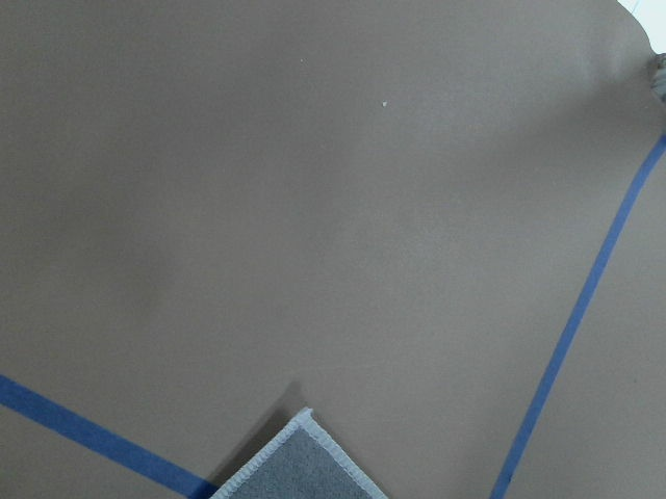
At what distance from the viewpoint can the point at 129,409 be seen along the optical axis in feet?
0.727

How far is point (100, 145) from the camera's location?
0.221 metres

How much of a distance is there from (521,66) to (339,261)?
18.3cm

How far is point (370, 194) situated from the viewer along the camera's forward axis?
27.3 centimetres

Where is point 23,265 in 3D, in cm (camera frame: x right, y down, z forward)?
(-13.3, 0.6, 20.8)

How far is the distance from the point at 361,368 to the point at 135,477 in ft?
0.400

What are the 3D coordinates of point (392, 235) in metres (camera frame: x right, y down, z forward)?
(0.034, -0.009, 0.277)

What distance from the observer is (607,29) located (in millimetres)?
347

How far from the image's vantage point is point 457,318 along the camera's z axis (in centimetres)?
29.1

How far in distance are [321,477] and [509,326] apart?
0.481 ft

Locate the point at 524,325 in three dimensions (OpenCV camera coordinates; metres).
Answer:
(0.123, 0.048, 0.310)

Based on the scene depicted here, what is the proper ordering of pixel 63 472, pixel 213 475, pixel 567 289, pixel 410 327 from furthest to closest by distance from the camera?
pixel 567 289
pixel 410 327
pixel 213 475
pixel 63 472

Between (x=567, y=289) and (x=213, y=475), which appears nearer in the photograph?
(x=213, y=475)

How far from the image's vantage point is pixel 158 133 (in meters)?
0.230

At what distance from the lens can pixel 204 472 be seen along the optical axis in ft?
0.764

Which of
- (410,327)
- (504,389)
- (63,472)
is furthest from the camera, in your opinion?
(504,389)

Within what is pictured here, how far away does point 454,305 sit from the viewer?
29.0 centimetres

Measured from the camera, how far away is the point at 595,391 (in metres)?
0.330

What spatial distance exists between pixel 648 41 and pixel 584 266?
0.185 meters

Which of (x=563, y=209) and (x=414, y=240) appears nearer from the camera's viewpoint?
(x=414, y=240)

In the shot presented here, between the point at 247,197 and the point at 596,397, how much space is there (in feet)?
0.892

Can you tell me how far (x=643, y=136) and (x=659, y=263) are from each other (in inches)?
3.75

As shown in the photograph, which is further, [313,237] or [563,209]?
[563,209]
